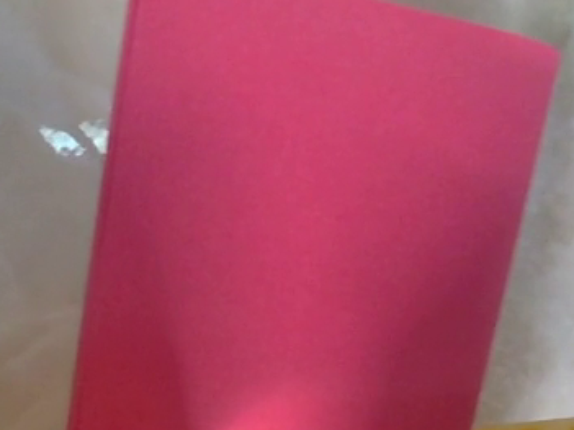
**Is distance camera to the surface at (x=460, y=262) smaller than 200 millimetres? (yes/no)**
Yes

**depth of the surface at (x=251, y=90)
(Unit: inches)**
I'd estimate 3.6 inches.

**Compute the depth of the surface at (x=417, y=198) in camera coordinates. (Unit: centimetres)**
12.6 centimetres, roughly.

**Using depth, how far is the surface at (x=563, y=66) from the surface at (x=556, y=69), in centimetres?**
Somewhere around 1.8 centimetres.

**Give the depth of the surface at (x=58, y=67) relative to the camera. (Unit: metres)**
I'd say 0.071 metres.

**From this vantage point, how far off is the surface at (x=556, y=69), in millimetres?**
155 millimetres or so.

